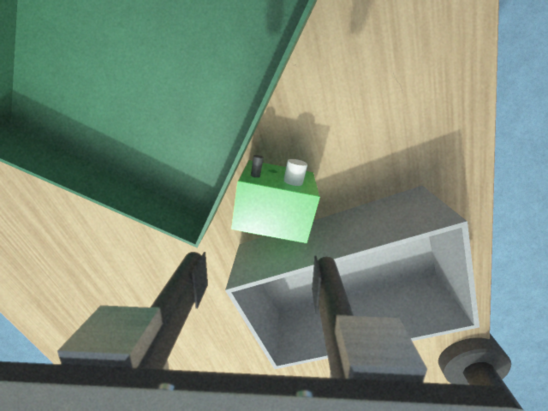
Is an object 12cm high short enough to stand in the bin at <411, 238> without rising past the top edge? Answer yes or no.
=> no
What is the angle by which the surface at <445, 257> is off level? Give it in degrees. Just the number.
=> 90
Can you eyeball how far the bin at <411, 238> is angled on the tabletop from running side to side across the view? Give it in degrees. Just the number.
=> 22
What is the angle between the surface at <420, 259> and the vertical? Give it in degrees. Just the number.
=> 90
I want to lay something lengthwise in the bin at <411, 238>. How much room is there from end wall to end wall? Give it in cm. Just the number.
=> 21
